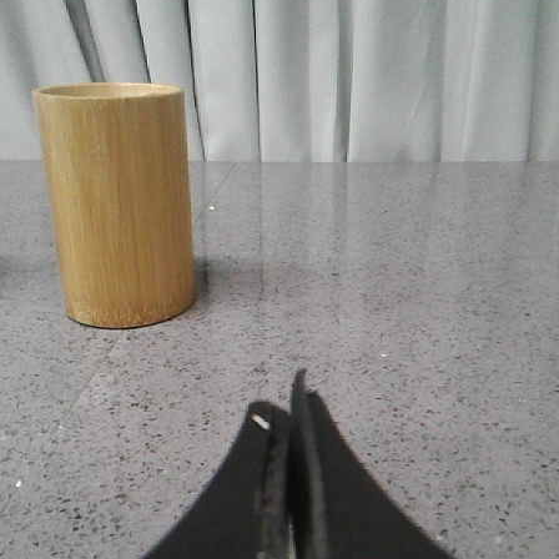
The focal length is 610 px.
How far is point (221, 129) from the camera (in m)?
0.756
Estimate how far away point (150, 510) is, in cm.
22.7
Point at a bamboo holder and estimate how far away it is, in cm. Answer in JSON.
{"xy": [111, 136], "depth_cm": 31.6}
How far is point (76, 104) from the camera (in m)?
0.310
